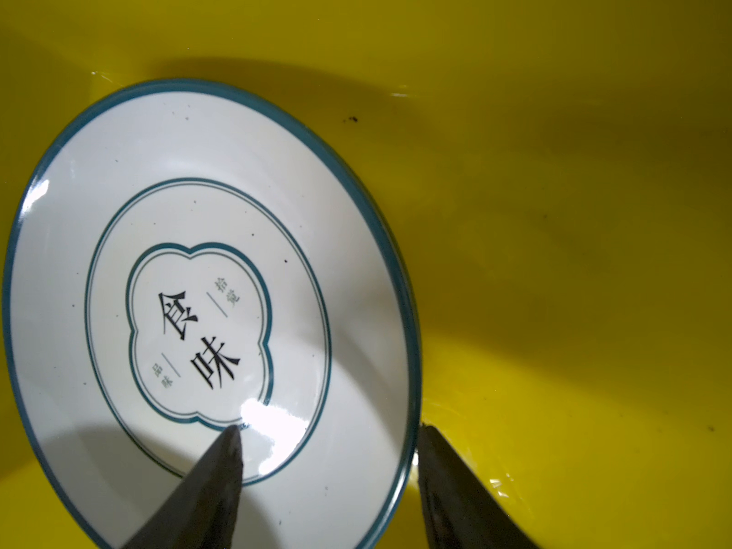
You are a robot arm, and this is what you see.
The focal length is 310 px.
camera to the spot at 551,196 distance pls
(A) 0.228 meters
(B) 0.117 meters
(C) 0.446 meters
B
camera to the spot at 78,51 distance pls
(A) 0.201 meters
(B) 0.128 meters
B
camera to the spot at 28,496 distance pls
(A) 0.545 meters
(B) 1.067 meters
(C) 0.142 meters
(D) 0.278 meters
C
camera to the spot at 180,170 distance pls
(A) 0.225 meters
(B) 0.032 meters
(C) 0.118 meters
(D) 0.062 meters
C
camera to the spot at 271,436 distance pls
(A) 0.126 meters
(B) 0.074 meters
A
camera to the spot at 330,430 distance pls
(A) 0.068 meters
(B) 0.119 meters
B
